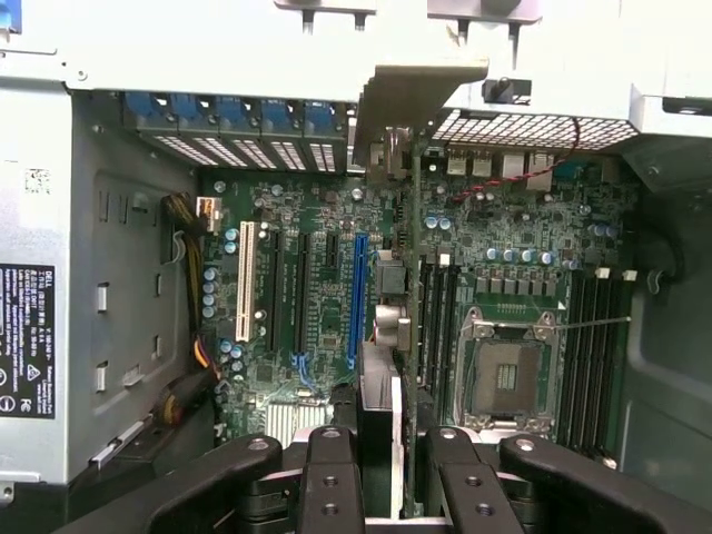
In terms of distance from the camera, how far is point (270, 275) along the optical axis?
319 mm

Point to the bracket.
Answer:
(417, 100)

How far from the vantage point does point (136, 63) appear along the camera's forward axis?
16.8 cm

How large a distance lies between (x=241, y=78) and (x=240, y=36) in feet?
0.647

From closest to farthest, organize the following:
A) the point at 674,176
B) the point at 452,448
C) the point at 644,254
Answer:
the point at 452,448
the point at 674,176
the point at 644,254

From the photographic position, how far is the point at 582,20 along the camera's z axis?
33.6cm

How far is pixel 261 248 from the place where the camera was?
0.321m

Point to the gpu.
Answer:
(384,368)

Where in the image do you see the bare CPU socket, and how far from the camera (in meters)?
[506, 379], 0.330 meters

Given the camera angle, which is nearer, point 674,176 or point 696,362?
point 674,176

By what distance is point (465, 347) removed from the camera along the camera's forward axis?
1.075 ft

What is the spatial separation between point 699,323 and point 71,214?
0.347 meters

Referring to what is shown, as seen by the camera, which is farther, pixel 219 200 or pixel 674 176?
pixel 219 200

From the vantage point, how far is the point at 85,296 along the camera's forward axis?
19.0cm

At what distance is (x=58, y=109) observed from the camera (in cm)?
17.3

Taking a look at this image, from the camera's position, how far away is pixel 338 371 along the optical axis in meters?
0.327

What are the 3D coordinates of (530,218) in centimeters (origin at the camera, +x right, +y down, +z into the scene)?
(13.0, -4.0, 32.4)

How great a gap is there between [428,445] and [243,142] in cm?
18.4

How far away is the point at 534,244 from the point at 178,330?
0.865 feet

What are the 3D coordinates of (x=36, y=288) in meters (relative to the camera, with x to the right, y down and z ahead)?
(-0.130, 0.007, 0.177)
